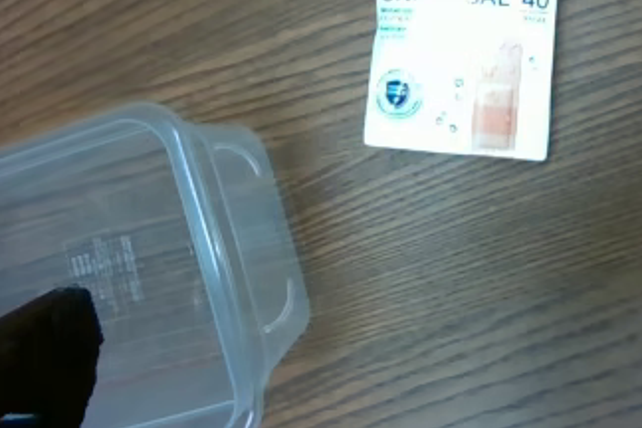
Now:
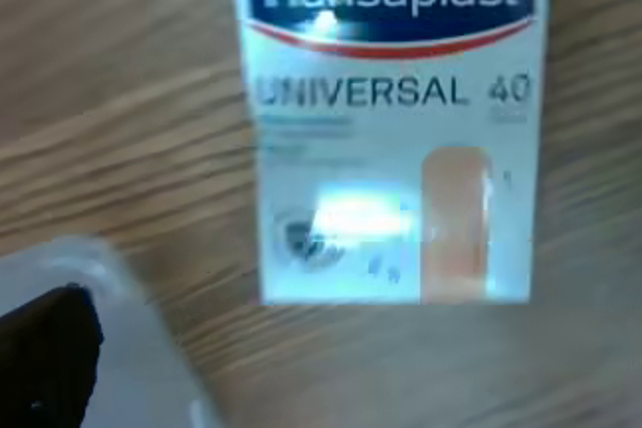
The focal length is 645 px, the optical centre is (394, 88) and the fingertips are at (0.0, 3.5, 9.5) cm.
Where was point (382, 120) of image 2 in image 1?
[455, 13]
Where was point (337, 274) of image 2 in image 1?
[416, 123]
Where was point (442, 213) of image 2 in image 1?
[488, 80]
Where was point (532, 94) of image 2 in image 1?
[550, 6]
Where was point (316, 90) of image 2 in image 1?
out of view
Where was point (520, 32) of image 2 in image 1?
out of view
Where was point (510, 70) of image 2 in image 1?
out of view
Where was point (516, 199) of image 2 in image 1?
[538, 79]
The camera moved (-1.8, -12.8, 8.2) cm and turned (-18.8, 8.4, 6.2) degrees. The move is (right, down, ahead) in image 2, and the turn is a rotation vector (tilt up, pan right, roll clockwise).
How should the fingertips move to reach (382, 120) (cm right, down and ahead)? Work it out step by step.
Same point in image 1: (455, 13)
Lens distortion: small
With the camera's turn undone = (455, 13) rotated by (18.8, -8.4, -6.2) degrees = (339, -220)
Parallax in y = -220 - 120 = -340 px
Pixels from centre = -220 - 88 = -308 px
Depth = (focal length * move down - pixels from centre * move ahead) / parallax = (645 * (-12.8) - (-308) * 8.2) / (-340) = (-8256 - (-2525.6)) / (-340) = -5730.4 / (-340) = 16.9 cm
Right of the camera = (x - centre x) * depth / focal length = (382 - 394) * 16.9 / 645 = -0.3 cm
Down from the camera = (y - centre y) * depth / focal length = (120 - 88) * 16.9 / 645 = 0.8 cm
From the fingertips = (right, down, depth) - fingertips = (-0.3, 0.8, 16.9) - (0.0, 3.5, 9.5) = (-0.3, -2.7, 7.4) cm
Would closing now pinch that exact spot? no
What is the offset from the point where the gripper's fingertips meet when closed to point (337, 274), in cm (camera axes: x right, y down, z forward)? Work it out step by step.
Same point in image 1: (416, 123)
Lens distortion: small
With the camera's turn undone = (416, 123) rotated by (18.8, -8.4, -6.2) degrees = (311, -91)
Parallax in y = -91 - 274 = -365 px
Pixels from centre = -91 - 88 = -179 px
Depth = (focal length * move down - pixels from centre * move ahead) / parallax = (645 * (-12.8) - (-179) * 8.2) / (-365) = (-8256 - (-1467.8)) / (-365) = -6788.2 / (-365) = 18.6 cm
Right of the camera = (x - centre x) * depth / focal length = (337 - 394) * 18.6 / 645 = -1.6 cm
Down from the camera = (y - centre y) * depth / focal length = (274 - 88) * 18.6 / 645 = 5.4 cm
From the fingertips = (right, down, depth) - fingertips = (-1.6, 5.4, 18.6) - (0.0, 3.5, 9.5) = (-1.6, 1.9, 9.1) cm
Would closing now pinch that exact spot? no
